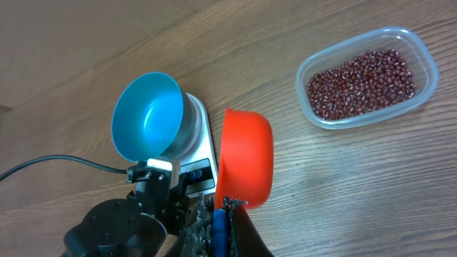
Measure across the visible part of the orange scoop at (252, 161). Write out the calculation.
Physical span ≈ 2.7 cm
Endpoints: (220, 158), (273, 164)
Span in pixels = √((273 − 220)² + (164 − 158)²) = 53 px
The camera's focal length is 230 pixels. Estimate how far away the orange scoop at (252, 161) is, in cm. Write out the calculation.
Depth = focal length × physical span / span in pixels = 230 × 2.7 / 53 = 11.7 cm
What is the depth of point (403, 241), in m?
0.302
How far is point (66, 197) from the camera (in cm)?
60.8
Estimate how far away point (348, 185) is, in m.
0.345
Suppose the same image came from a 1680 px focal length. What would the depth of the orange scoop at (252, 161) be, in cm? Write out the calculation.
Depth = focal length × physical span / span in pixels = 1680 × 2.7 / 53 = 85.6 cm
